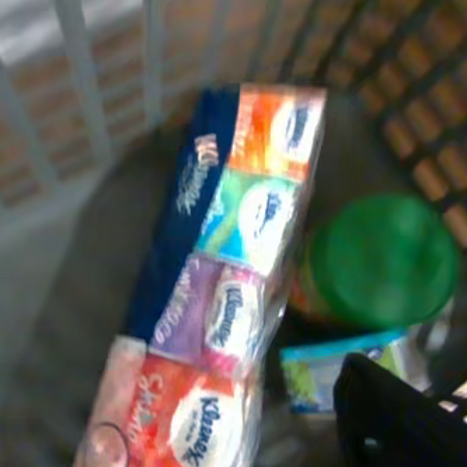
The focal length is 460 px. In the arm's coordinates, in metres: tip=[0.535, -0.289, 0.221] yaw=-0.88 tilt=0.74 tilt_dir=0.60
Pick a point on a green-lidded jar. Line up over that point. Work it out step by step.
Green-lidded jar: at (379, 262)
Spot straight below the gripper: (149, 363)
Offset right in the image ≈ 0.108 m
Offset up in the image ≈ 0.048 m
Image right, in the arm's axes = (cos(yaw), sin(yaw)) = (cos(-0.88), sin(-0.88)) = (0.637, -0.771)
Image up, in the arm's axes = (-sin(yaw), cos(yaw)) = (0.771, 0.637)
Move = offset right × image right + offset up × image up = 0.108 × (0.637, -0.771) + 0.048 × (0.771, 0.637) = (0.106, -0.053) m
Goal = tip + move = (0.535, -0.289) + (0.106, -0.053) = (0.641, -0.342) m
Distance to move = √(0.106² + (-0.053)²) = 0.119 m
Lined up before moving (within 0.02 m)? 0.119 ≥ 0.02, so no
